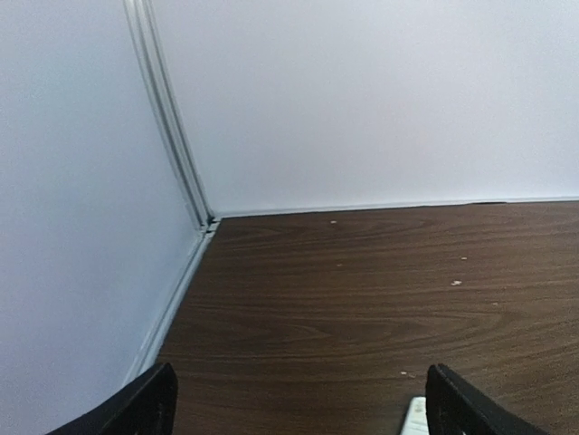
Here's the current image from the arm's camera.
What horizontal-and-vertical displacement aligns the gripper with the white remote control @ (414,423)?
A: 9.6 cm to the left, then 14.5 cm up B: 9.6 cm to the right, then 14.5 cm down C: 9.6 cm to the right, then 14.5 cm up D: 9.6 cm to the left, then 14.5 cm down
B: 9.6 cm to the right, then 14.5 cm down
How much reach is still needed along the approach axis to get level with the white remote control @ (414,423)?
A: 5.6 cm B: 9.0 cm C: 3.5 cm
A: 5.6 cm
